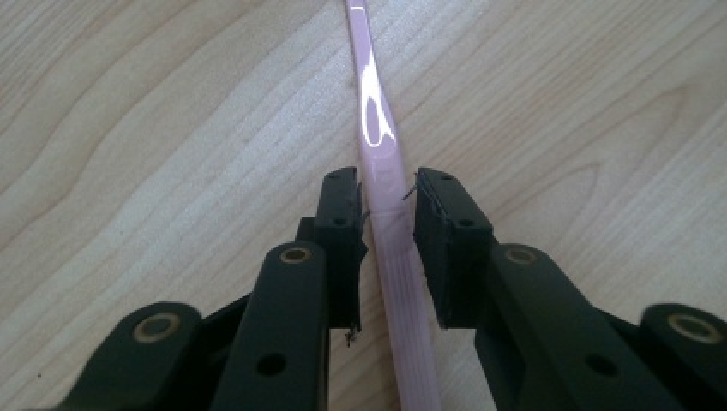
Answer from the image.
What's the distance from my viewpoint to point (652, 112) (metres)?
0.127 m

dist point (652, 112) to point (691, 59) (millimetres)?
22 mm

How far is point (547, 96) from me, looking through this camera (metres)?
0.125 m

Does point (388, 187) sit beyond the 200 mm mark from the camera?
no

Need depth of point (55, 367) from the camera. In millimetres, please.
121 mm

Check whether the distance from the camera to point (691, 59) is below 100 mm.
no

